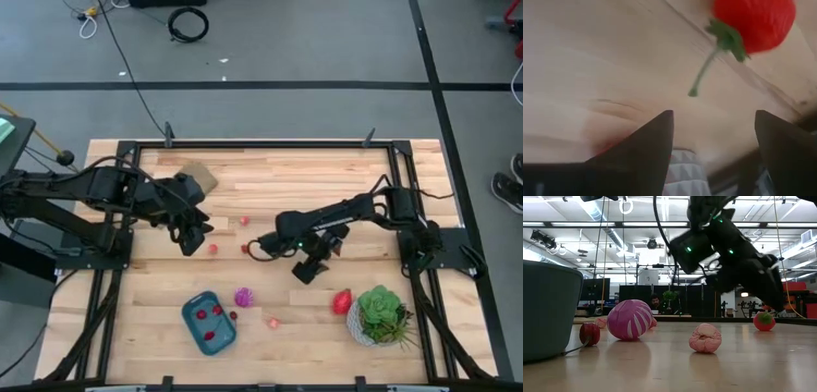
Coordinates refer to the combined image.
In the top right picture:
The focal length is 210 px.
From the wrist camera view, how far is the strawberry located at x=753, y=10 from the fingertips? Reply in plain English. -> From the fingertips, the distance to the strawberry located at x=753, y=10 comes to 2.1 in.
